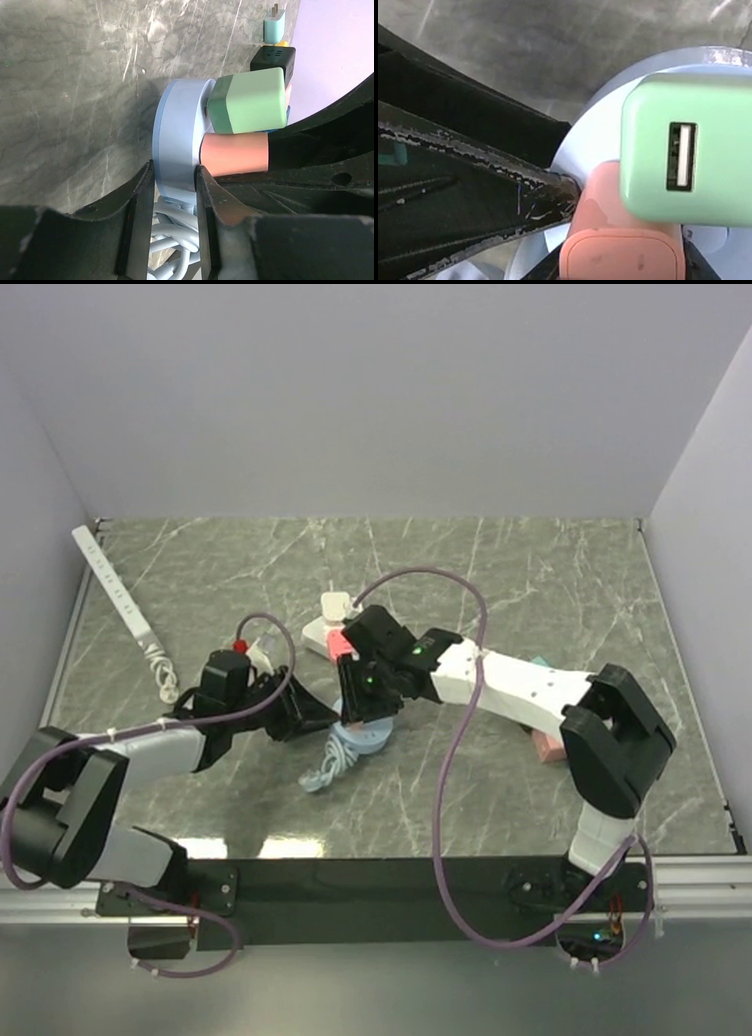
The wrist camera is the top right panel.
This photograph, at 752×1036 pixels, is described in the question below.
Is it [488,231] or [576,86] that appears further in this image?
[576,86]

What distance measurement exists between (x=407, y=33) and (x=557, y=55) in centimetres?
8.2

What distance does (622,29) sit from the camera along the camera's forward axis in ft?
0.654

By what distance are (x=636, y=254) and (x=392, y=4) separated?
0.199m

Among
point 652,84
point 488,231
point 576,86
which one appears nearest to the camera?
point 652,84

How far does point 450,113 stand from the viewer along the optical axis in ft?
0.532

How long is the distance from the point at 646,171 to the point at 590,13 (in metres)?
0.126

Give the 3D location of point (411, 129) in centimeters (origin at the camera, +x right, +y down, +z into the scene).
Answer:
(-3.6, -0.2, 12.6)

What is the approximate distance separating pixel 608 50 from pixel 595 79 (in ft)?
0.047

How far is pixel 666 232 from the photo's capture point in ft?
0.333

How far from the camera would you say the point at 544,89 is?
8.96 inches

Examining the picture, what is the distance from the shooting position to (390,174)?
0.131 m

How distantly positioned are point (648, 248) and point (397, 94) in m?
0.095

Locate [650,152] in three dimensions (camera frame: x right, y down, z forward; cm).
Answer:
(1.6, 0.2, 9.0)

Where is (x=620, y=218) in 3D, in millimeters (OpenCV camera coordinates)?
(12, 17, 108)

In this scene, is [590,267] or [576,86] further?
[576,86]

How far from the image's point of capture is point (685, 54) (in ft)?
0.470

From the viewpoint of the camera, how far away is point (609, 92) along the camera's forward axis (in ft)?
0.460

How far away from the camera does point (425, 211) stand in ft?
0.450

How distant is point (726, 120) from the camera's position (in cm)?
8.3

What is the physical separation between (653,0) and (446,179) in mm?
106

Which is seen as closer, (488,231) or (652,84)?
(652,84)

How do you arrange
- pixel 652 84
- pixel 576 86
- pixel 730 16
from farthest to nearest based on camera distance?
pixel 576 86
pixel 730 16
pixel 652 84
